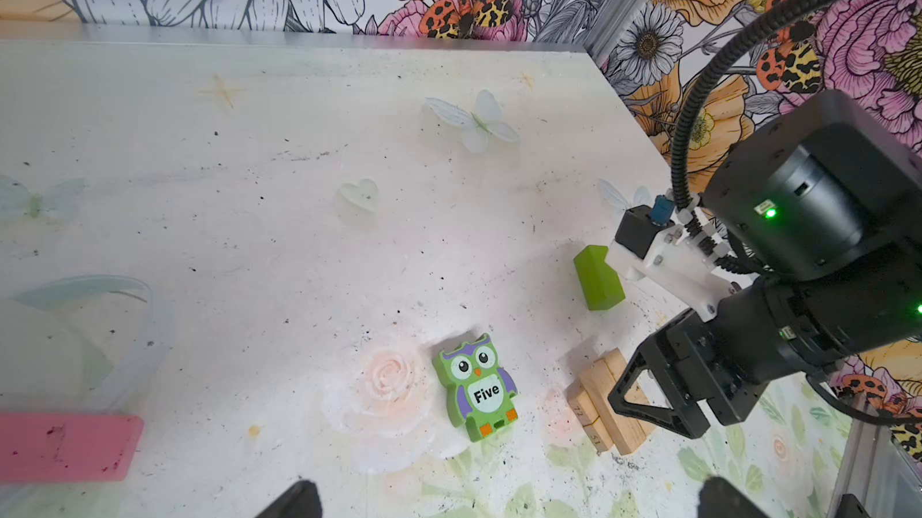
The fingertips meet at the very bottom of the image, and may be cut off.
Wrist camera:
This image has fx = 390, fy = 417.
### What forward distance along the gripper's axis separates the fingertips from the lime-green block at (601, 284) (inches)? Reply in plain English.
The axial distance from the jaws to the lime-green block at (601, 284) is 12 inches.

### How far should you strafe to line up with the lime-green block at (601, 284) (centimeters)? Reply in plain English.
The lateral move that lines the hand up with the lime-green block at (601, 284) is 10 centimeters to the right.

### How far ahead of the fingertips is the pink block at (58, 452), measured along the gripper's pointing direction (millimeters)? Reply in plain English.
The approach depth from the fingertips to the pink block at (58, 452) is about 77 millimeters.

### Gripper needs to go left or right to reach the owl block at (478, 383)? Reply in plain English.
From the hand's current position, the owl block at (478, 383) is to the left.

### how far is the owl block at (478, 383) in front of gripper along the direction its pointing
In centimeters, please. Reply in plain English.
Moving straight along its axis, the tool tip reaches the level of the owl block at (478, 383) after 18 centimeters.

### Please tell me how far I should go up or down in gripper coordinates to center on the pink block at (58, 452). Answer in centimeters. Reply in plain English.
For the arm to point straight at the pink block at (58, 452), its up/down shift in the tool frame is 7 centimeters down.

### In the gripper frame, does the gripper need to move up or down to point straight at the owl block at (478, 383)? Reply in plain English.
To aim directly at the owl block at (478, 383), the end effector must shift, in its own frame, down.

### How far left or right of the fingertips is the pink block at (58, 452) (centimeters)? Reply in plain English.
The side-to-side move that centers the gripper on the pink block at (58, 452) is 22 centimeters to the left.

